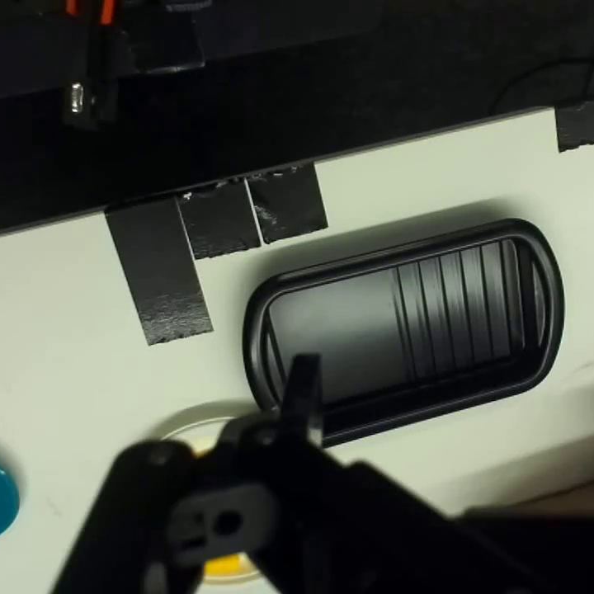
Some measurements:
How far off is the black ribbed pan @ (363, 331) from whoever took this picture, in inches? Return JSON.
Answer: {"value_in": 19.1}
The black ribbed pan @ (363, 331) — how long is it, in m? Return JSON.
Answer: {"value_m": 0.256}
